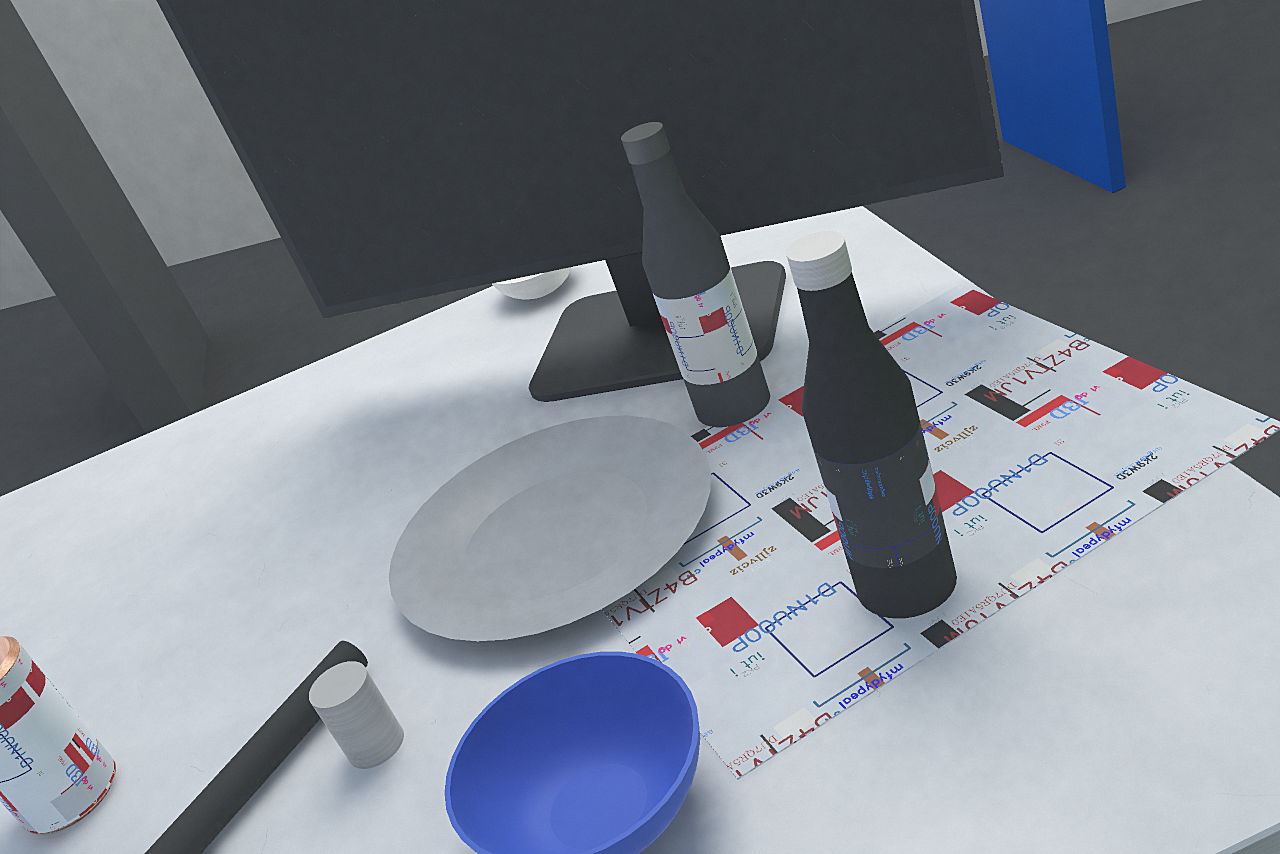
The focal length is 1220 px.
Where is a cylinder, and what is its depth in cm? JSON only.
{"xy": [356, 714], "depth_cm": 72.9}
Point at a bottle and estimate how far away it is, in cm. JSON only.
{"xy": [694, 289], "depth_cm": 86.9}
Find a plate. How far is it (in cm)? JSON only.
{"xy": [550, 528], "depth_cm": 89.0}
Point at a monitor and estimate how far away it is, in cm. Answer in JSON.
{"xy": [535, 123], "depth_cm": 98.9}
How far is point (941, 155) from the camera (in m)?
0.942
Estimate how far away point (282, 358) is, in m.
3.235
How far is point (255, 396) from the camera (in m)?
1.261
